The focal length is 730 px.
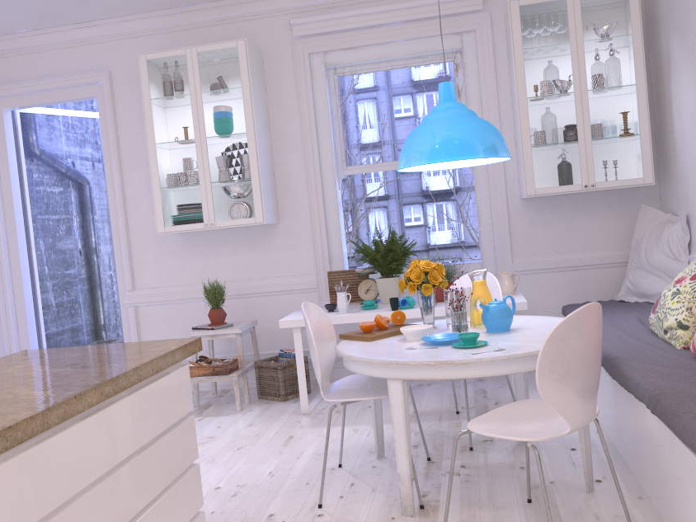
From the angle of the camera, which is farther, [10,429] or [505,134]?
[505,134]

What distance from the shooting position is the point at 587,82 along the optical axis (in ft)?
15.7

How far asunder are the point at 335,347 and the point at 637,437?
4.47 feet

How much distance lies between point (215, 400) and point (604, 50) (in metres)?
3.58

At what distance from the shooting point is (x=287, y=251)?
557 centimetres

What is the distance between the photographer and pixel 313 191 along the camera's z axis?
217 inches

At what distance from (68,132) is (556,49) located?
4.25 meters

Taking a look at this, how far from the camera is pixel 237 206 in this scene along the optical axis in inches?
205

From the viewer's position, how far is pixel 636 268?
4.91 m

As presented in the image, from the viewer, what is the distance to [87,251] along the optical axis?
6.63 metres

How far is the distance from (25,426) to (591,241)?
4.46 metres

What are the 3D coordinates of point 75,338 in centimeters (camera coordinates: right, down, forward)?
(-242, 69, 648)

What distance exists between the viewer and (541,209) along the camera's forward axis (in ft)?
17.2

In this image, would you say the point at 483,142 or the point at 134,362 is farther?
the point at 483,142

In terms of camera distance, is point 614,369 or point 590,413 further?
point 614,369

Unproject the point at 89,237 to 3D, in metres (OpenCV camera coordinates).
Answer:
(-2.36, -0.21, 6.65)

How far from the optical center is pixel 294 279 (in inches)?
219

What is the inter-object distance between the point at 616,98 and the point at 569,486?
2.75 metres

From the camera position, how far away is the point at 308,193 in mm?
5495

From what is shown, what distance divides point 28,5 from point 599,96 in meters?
3.97

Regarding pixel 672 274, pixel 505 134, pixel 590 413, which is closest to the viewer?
pixel 590 413

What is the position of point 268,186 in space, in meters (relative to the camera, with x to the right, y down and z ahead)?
(-0.58, -0.54, 5.34)

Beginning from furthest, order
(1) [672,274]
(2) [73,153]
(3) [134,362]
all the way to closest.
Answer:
(2) [73,153] > (1) [672,274] > (3) [134,362]
